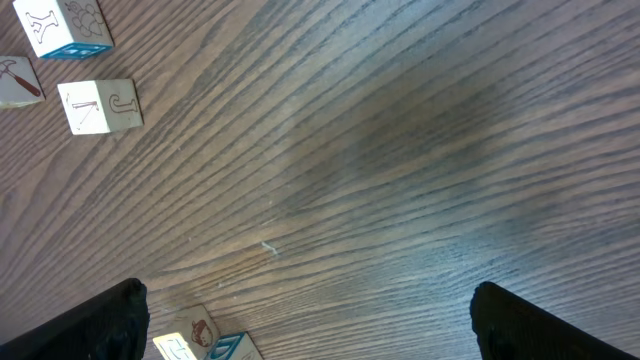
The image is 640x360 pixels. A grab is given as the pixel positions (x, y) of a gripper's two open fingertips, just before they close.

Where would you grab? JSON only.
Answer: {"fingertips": [[118, 141], [126, 70]]}

